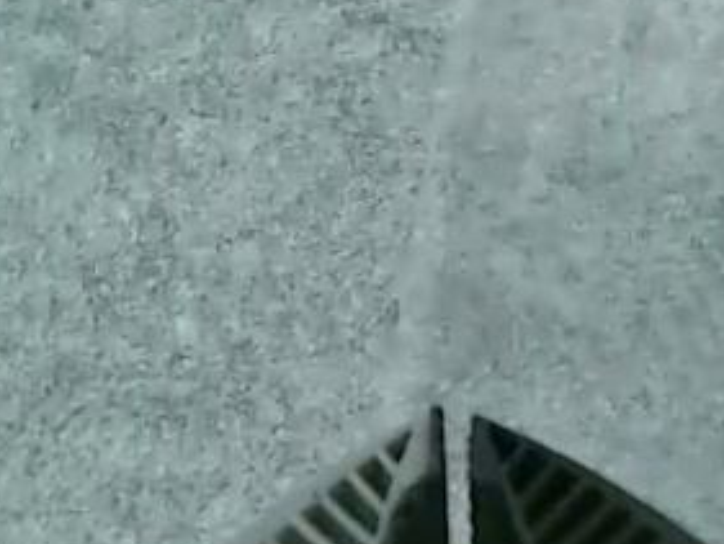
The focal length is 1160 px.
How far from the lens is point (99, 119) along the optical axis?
28.5 cm

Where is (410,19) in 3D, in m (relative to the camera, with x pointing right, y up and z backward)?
(0.011, 0.056, -0.257)

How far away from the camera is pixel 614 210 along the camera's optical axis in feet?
0.769

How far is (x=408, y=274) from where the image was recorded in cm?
25.1

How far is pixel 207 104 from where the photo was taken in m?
0.274

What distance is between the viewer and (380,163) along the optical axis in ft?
0.840

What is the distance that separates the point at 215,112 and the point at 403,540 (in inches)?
7.01

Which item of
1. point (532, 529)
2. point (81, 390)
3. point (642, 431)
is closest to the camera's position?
point (532, 529)

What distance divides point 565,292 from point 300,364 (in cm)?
6.1

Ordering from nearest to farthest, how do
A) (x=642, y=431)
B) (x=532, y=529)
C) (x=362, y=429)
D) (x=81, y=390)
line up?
(x=532, y=529) < (x=642, y=431) < (x=362, y=429) < (x=81, y=390)

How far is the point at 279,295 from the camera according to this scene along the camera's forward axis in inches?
10.31

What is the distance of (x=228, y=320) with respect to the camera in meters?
0.266

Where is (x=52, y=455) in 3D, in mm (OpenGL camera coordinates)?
(-69, -41, -279)

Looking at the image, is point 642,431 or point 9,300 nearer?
point 642,431

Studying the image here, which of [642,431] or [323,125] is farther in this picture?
[323,125]

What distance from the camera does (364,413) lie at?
25.1cm

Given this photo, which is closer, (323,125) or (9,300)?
(323,125)

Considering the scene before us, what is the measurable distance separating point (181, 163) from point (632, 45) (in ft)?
0.349

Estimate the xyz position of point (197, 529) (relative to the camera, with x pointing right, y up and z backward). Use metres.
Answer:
(-0.035, -0.056, -0.263)

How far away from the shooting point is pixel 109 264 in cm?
27.9

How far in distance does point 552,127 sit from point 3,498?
151 millimetres

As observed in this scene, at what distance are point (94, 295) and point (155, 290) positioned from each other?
0.052ft

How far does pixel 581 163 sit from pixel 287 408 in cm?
8.3
